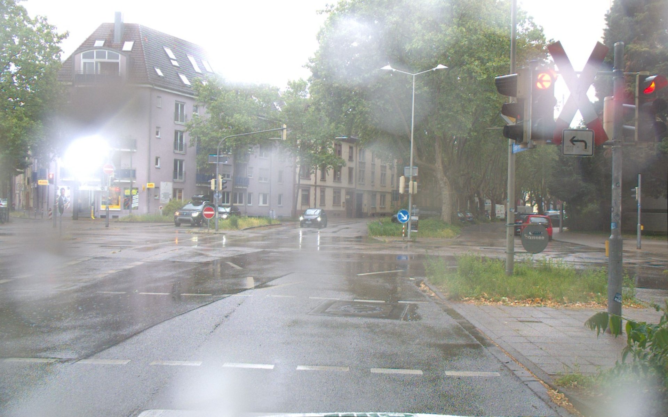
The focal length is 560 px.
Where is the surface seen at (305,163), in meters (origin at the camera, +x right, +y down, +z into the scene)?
(-3.81, -4.59, 64.22)

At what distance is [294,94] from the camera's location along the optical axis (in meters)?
64.5

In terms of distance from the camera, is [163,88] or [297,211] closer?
[163,88]

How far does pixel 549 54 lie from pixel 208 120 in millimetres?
47814

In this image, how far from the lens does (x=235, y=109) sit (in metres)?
54.8

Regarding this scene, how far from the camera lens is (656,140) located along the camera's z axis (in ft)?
22.8

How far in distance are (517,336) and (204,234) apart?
24171 millimetres

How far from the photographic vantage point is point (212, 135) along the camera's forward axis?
51.0 meters

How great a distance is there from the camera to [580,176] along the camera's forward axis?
1622 inches

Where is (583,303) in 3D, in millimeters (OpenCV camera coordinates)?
(3950, 1523, 9101)

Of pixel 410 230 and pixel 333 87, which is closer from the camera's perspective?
pixel 410 230

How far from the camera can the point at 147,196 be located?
2076 inches

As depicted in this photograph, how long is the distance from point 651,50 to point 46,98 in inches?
1513

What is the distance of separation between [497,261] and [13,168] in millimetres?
57917

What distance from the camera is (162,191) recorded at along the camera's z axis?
178 feet

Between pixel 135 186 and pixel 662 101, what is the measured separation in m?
51.3

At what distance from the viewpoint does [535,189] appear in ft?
23.4

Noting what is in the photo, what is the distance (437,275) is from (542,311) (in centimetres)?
304

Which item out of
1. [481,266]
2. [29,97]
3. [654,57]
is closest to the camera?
[654,57]

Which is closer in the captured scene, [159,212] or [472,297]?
[472,297]

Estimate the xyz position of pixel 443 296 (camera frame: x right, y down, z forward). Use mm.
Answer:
(1785, 1497, 9620)

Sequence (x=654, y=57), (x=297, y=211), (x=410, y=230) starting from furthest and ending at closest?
(x=297, y=211), (x=410, y=230), (x=654, y=57)

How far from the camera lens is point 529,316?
7.94 m
